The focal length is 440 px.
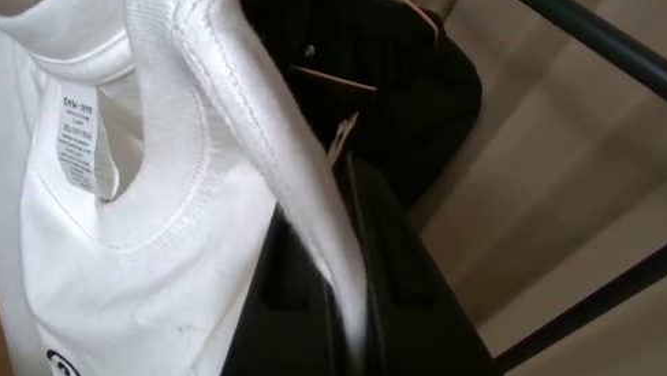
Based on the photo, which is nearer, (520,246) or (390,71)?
(390,71)

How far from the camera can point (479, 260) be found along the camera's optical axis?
87.1 cm

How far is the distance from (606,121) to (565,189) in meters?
0.120

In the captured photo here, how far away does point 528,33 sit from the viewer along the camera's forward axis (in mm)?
684

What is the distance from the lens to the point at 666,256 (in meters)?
0.335

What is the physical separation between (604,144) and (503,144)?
15.1 centimetres

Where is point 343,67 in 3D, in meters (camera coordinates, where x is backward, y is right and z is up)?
(-0.584, 0.013, 0.159)

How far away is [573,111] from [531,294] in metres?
0.322

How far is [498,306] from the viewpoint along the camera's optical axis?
0.853 m

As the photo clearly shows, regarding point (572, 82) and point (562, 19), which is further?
point (572, 82)

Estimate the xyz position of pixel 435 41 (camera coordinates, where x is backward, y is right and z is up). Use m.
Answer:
(-0.601, 0.136, 0.196)

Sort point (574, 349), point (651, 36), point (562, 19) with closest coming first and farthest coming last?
point (562, 19)
point (651, 36)
point (574, 349)

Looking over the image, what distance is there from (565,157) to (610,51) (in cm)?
35.3

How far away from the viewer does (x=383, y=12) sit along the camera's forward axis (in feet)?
1.867

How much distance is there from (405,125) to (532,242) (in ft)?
1.062

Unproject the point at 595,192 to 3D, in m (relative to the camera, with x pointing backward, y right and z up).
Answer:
(-0.676, 0.385, -0.006)

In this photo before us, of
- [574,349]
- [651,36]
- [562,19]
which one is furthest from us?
[574,349]

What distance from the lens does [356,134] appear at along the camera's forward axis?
0.642 meters

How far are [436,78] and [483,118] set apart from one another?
198 millimetres

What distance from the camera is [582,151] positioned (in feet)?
2.218

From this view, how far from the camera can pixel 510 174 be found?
775 millimetres

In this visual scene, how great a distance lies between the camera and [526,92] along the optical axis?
28.00 inches
